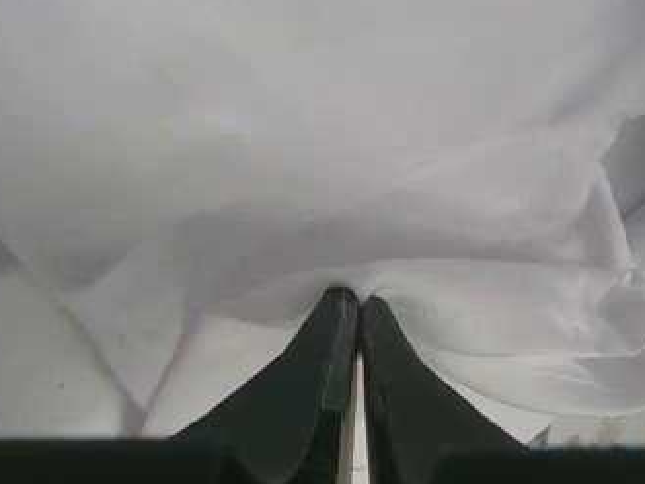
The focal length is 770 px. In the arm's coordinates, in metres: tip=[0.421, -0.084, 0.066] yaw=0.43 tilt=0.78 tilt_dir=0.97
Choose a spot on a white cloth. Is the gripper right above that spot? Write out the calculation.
White cloth: at (213, 102)
Going straight down, the gripper lands at: (218, 212)
Error right in the picture ~ 0.001 m
Error up in the picture ~ 0.028 m
Picture right, in the arm's axes = (cos(yaw), sin(yaw)) = (cos(0.43), sin(0.43)) = (0.909, 0.417)
Picture up, in the arm's axes = (-sin(yaw), cos(yaw)) = (-0.417, 0.909)
Move = error right * picture right + error up * picture up = 0.001 * (0.909, 0.417) + 0.028 * (-0.417, 0.909) = (-0.011, 0.026) m
Goal = tip + move = (0.421, -0.084) + (-0.011, 0.026) = (0.410, -0.058) m
Length of the move = sqrt((-0.011)**2 + 0.026**2) = 0.028 m
Lined up (within 0.02 m)? 0.028 >= 0.02, so no
